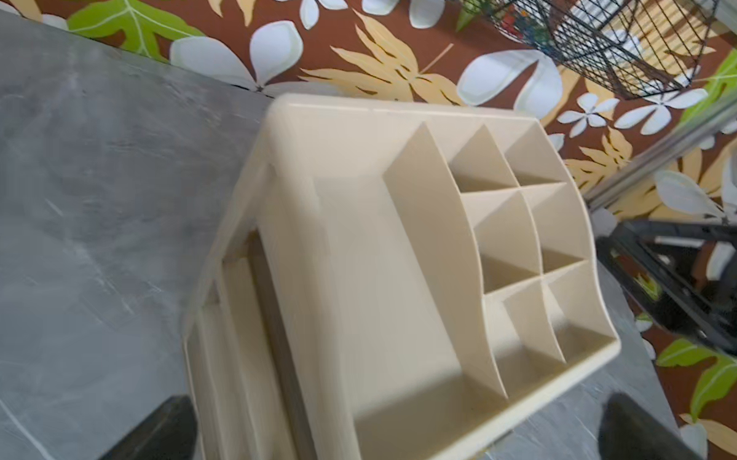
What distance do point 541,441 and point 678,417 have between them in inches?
14.88

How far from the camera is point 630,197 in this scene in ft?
2.73

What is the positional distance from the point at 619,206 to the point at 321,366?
88.9 centimetres

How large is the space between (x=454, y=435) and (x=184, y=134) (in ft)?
1.41

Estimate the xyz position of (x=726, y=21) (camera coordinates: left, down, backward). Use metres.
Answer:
(-0.481, -0.261, -0.502)

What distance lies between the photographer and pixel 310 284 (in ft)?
0.56

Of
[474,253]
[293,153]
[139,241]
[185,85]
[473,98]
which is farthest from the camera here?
[473,98]

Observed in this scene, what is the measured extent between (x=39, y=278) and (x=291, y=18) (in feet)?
1.18

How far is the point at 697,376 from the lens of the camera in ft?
2.26

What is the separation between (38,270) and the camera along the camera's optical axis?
36.6cm

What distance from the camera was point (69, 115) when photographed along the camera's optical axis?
1.429ft

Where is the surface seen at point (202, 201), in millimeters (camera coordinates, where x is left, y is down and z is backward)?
(178, -31, -460)

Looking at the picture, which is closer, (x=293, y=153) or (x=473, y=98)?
(x=293, y=153)

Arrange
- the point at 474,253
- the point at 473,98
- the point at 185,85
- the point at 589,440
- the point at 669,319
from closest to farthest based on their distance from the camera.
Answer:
the point at 474,253 → the point at 669,319 → the point at 185,85 → the point at 589,440 → the point at 473,98

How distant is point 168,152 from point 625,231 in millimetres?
447

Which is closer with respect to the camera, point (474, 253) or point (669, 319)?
point (474, 253)

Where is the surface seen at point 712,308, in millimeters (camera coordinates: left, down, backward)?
(-190, 40, -221)

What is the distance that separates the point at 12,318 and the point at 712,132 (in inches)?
38.86

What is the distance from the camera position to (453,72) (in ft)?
1.93

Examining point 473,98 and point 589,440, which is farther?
point 473,98

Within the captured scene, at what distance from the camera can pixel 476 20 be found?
1.706 ft

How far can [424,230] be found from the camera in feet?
0.78

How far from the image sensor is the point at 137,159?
1.468 ft
